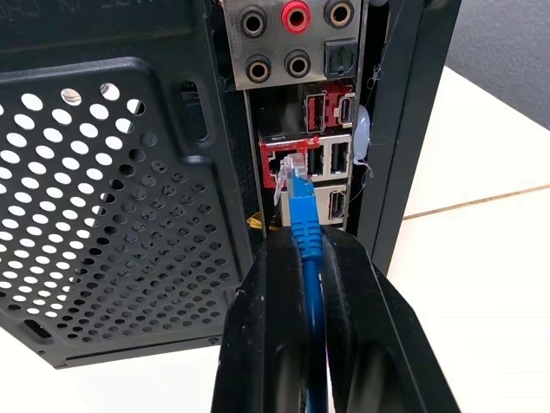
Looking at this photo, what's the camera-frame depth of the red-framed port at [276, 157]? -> 5.0 in
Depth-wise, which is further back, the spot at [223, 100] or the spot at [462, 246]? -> The spot at [462, 246]
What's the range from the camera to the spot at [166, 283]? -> 6.3 in
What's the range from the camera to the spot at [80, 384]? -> 7.6 in
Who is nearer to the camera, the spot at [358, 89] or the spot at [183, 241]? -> The spot at [358, 89]
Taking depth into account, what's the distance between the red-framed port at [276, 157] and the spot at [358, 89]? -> 1.5 in
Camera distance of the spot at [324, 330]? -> 2.9 in
